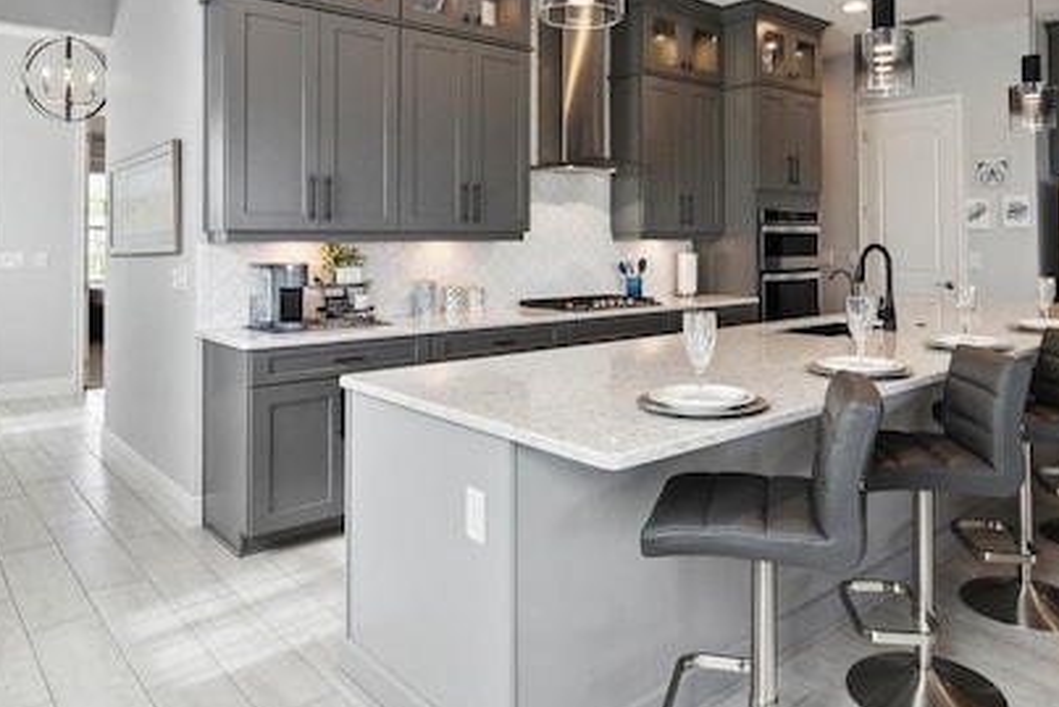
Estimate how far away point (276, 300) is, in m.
3.748
